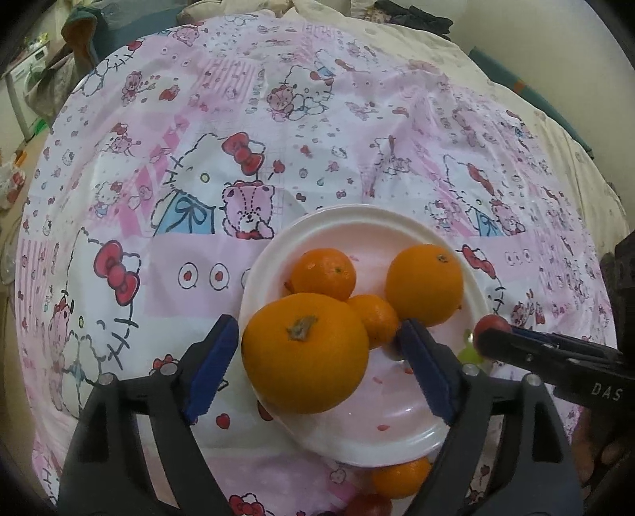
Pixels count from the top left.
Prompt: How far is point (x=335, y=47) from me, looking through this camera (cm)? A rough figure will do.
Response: 40 centimetres or so.

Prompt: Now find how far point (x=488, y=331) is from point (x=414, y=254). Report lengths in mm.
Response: Somewhere around 76 millimetres.

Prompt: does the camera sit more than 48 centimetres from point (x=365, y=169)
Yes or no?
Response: no

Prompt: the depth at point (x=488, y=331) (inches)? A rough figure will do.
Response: Maybe 5 inches.

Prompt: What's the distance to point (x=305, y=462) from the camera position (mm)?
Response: I'd estimate 115 millimetres.

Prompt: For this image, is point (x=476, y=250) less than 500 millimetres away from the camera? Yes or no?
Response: yes

